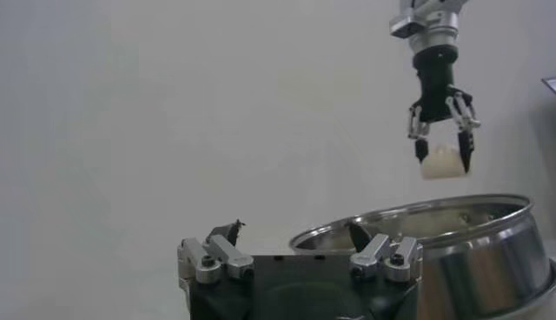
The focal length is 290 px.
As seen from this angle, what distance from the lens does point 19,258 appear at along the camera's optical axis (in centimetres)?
61.3

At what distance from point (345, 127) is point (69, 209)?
67.4 centimetres

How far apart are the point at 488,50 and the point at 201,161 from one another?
855 millimetres

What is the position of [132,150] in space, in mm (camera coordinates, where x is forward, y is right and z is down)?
(661, -342, -24)

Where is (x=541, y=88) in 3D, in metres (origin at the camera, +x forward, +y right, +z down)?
(0.823, 0.762, -0.211)

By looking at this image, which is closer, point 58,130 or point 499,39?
point 58,130

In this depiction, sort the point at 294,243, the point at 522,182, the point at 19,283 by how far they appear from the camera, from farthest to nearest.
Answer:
the point at 522,182, the point at 19,283, the point at 294,243

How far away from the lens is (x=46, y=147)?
25.04 inches

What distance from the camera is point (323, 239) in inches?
18.15

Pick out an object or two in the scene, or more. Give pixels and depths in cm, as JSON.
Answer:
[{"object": "steamer", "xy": [486, 251], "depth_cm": 24.3}]

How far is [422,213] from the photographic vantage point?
47.0 centimetres

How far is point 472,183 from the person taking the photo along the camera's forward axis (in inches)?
30.15

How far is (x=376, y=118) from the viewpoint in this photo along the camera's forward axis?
74.5 cm

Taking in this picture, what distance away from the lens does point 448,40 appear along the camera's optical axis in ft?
1.40

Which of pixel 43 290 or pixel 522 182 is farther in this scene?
pixel 522 182

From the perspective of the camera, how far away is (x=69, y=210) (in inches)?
24.94

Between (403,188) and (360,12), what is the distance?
48.2 centimetres

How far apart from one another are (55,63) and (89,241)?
1.357ft
